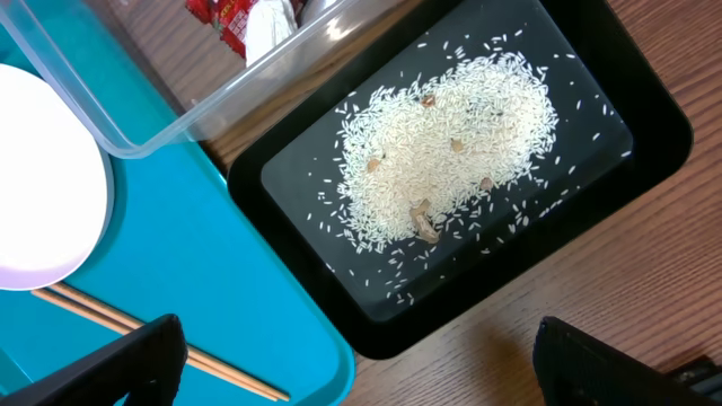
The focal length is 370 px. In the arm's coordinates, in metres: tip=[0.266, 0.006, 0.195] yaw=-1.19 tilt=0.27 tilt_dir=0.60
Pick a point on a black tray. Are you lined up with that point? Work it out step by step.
Black tray: at (381, 326)
Going straight down, the gripper lands at: (374, 203)
Error right in the image ≈ 0.007 m
Error up in the image ≈ -0.104 m
Image right, in the arm's axes = (cos(yaw), sin(yaw)) = (cos(-1.19), sin(-1.19)) = (0.372, -0.928)
Image up, in the arm's axes = (-sin(yaw), cos(yaw)) = (0.928, 0.372)
Move = error right * image right + error up * image up = 0.007 * (0.372, -0.928) + (-0.104) * (0.928, 0.372) = (-0.094, -0.045) m
Target = tip + move = (0.266, 0.006) + (-0.094, -0.045) = (0.172, -0.039) m
Distance to move = sqrt((-0.094)^2 + (-0.045)^2) = 0.104 m
Lined up (within 0.02 m)? 0.104 >= 0.02, so no
